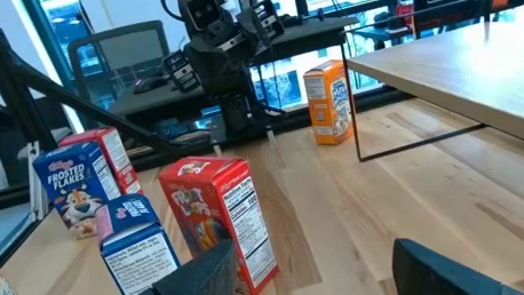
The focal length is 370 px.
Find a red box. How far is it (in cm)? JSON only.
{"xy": [206, 183], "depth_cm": 29.0}
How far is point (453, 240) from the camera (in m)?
0.35
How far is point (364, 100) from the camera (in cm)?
77.1
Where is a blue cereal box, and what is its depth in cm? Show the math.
Position in the image: (137, 254)
Edge pixels: (103, 258), (162, 229)
Apparent size = sqrt((162 - 103)^2 + (258 - 229)^2) = 66 px
Physical size: about 3.9 cm
Depth = focal length * physical size / apparent size = 370 * 3.9 / 66 = 21.9 cm
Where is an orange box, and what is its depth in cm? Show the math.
Position in the image: (326, 88)
Edge pixels: (323, 65), (337, 143)
Apparent size = sqrt((337 - 323)^2 + (143 - 65)^2) = 79 px
Physical size: about 12.8 cm
Depth = focal length * physical size / apparent size = 370 * 12.8 / 79 = 59.9 cm
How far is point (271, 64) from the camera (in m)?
1.16
